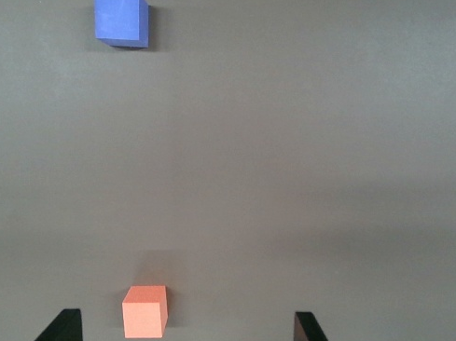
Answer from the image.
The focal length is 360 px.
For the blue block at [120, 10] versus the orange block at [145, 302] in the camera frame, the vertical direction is up.
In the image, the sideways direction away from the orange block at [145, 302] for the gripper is right.
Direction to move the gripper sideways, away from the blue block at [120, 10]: right.
